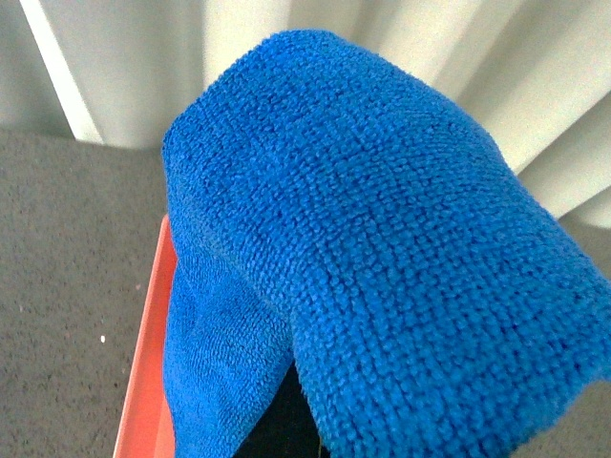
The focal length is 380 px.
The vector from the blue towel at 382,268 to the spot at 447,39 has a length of 0.310 m.
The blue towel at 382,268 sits 0.063 m from the camera.
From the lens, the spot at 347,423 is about 0.057 m away.
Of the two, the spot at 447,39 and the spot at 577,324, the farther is the spot at 447,39.
